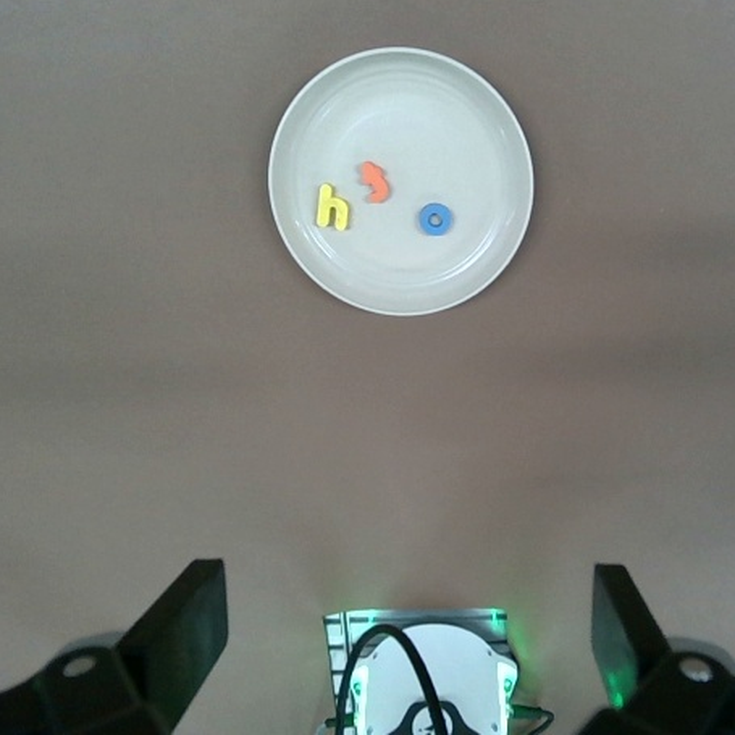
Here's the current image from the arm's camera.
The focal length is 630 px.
Is the plate at (x=404, y=181) small enough across to fit a 100 mm opening?
Answer: No
Could you estimate how far the plate at (x=404, y=181) is from the camera? Use millimetres. Just the number.
Answer: 486
